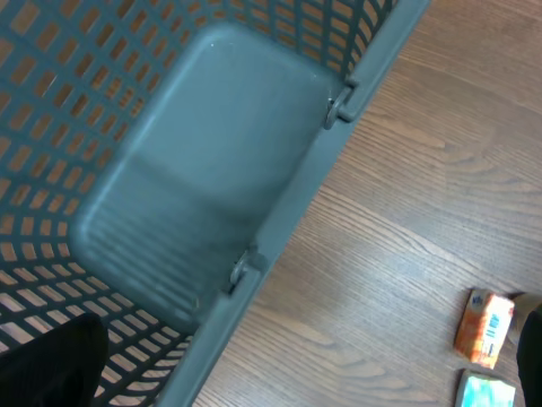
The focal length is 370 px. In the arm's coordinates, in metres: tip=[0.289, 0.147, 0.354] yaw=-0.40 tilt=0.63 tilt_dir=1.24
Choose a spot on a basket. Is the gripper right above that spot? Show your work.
Basket: pixel (148, 118)
Going straight down, the gripper lands at: (314, 282)
Offset right in the image ≈ -0.212 m
Offset up in the image ≈ 0.201 m
Image right, in the arm's axes = (cos(yaw), sin(yaw)) = (cos(-0.40), sin(-0.40)) = (0.921, -0.389)
Image up, in the arm's axes = (-sin(yaw), cos(yaw)) = (0.389, 0.921)
Move = offset right · image right + offset up · image up = -0.212 · (0.921, -0.389) + 0.201 · (0.389, 0.921) = (-0.117, 0.268) m
Target = tip + move = (0.289, 0.147) + (-0.117, 0.268) = (0.172, 0.415) m
Distance to move = √((-0.117)² + 0.268²) = 0.292 m
Lined up (within 0.02 m)? 0.292 ≥ 0.02, so no
